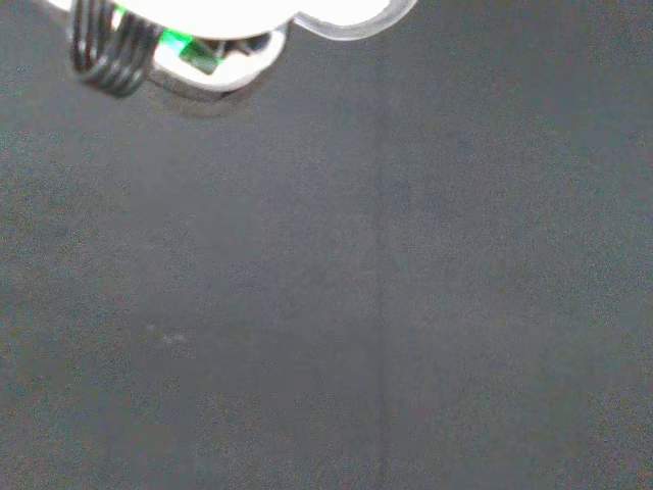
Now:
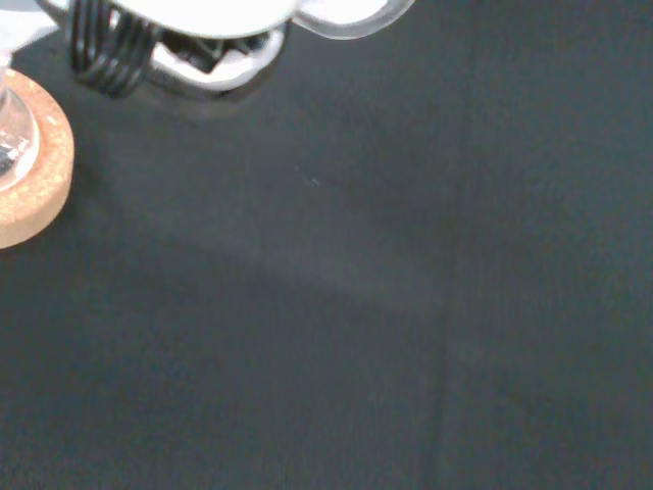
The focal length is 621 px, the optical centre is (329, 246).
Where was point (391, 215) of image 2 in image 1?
[291, 361]
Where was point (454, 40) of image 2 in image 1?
[355, 124]
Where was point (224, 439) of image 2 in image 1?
out of view
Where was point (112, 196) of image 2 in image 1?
out of view
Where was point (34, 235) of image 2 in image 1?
out of view
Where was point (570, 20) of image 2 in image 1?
[503, 67]
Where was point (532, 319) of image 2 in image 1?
[508, 457]
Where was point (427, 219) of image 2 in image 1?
[342, 354]
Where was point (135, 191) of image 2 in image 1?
out of view
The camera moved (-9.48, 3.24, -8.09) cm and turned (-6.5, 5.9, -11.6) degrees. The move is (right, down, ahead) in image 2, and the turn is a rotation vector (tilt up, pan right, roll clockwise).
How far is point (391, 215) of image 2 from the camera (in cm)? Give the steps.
Match in image 1: (291, 361)
Lens distortion: small
Without the rotation = (291, 361) rotated by (6.5, -5.9, 11.6) degrees = (212, 274)
Shift in x = 212 - 391 = -179 px
Pixels from centre = 212 - 329 = -117 px
Depth = (focal length * move right - pixels from centre * move ahead) / shift = (621 * (-9.48) - (-117) * (-8.09)) / (-179) = (-5887.08 - 946.53) / (-179) = -6833.61 / (-179) = 38.2 cm
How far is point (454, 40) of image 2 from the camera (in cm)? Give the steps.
Match in image 1: (355, 124)
Lens distortion: small
Without the rotation = (355, 124) rotated by (6.5, -5.9, 11.6) degrees = (323, 51)
Shift in x = 323 - 454 = -131 px
Pixels from centre = 323 - 329 = -6 px
Depth = (focal length * move right - pixels from centre * move ahead) / shift = (621 * (-9.48) - (-6) * (-8.09)) / (-131) = (-5887.08 - 48.54) / (-131) = -5935.62 / (-131) = 45.3 cm
